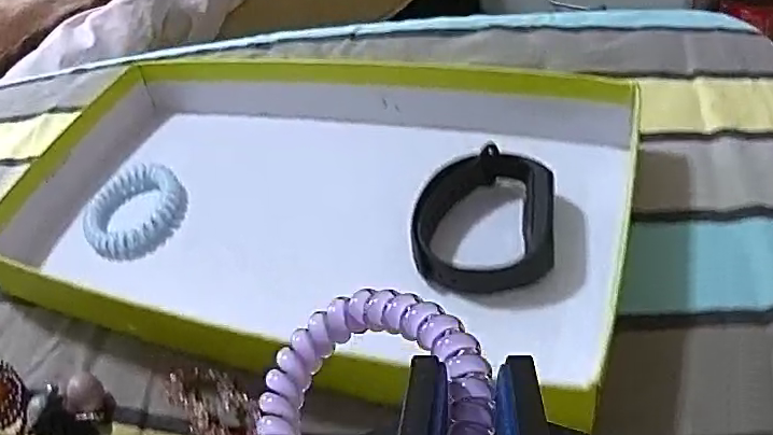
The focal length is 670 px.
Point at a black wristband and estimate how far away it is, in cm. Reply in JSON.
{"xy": [472, 171], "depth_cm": 26.5}
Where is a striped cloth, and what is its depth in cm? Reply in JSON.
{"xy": [771, 394], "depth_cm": 19.5}
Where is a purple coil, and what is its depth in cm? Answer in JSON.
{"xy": [394, 312], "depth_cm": 13.5}
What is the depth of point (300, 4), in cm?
85.6
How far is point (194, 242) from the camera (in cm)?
27.1
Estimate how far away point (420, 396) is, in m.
0.104
